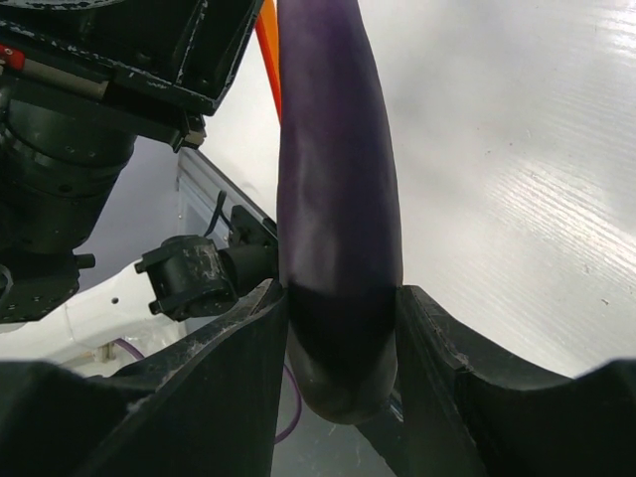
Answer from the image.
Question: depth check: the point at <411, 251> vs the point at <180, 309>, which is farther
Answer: the point at <180, 309>

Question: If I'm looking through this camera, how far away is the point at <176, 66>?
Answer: ~0.203 m

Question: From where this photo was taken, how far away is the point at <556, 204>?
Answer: ~0.270 m

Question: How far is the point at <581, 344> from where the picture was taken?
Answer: ~0.273 m

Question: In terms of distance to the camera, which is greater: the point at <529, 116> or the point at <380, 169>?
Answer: the point at <529, 116>

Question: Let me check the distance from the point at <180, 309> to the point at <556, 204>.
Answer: ~0.356 m

